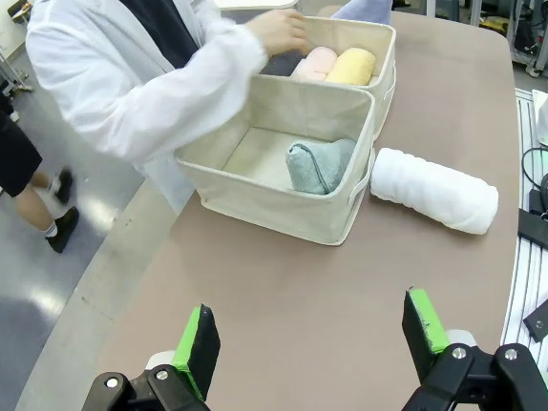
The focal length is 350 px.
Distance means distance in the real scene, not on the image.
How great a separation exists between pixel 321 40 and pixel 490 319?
65.5 cm

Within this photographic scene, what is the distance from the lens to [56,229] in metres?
1.74

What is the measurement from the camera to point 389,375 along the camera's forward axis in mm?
425

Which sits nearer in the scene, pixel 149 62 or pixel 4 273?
pixel 149 62

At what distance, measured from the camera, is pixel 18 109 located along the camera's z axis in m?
3.01

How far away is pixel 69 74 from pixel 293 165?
0.36m

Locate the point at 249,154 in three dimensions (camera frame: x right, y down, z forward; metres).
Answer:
(-0.048, -0.103, 0.683)

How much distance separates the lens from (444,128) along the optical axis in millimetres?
631

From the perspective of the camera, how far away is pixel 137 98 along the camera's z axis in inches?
17.13

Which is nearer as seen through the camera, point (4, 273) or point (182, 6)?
point (182, 6)

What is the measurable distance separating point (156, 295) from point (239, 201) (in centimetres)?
21.8

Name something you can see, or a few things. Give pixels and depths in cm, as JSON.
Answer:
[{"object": "yellow roll", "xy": [352, 67], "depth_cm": 65.5}]

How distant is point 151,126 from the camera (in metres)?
0.44

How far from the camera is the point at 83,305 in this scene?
60.81 inches

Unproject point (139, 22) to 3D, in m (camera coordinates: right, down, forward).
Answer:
(-0.235, -0.321, 0.517)

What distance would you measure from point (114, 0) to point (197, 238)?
44.7cm

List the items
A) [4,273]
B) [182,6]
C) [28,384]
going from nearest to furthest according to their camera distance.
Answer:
[182,6], [28,384], [4,273]

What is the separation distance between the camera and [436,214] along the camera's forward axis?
49.6cm
